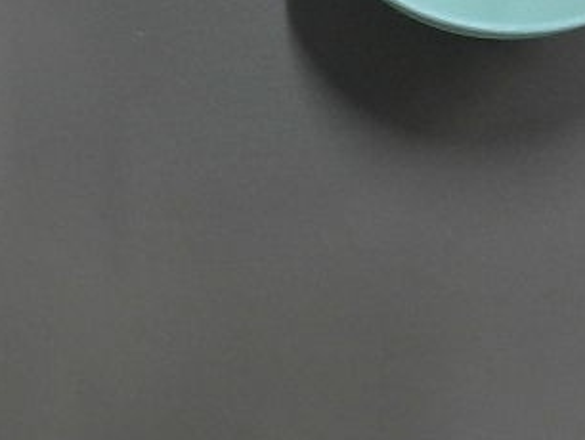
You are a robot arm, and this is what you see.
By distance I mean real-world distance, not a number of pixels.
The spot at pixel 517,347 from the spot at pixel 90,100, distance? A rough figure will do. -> Approx. 7 inches.
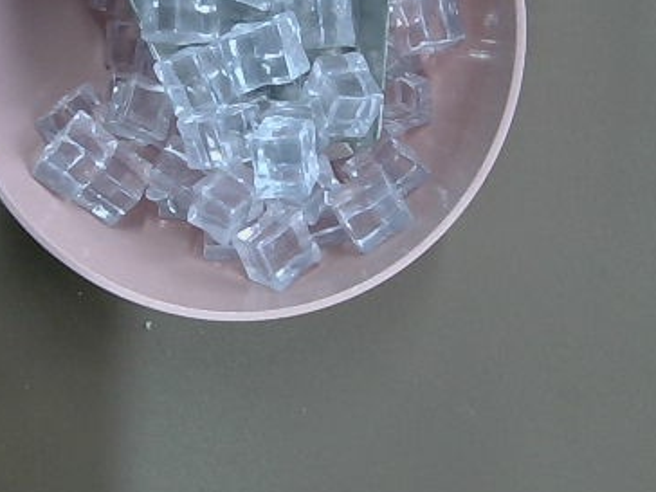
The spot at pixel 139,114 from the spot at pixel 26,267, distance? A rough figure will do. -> Approx. 4 inches.
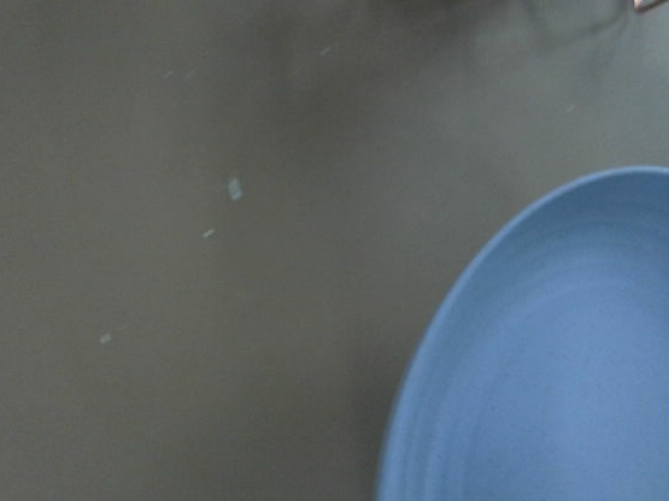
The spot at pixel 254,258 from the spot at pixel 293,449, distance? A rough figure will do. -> Approx. 3 inches.
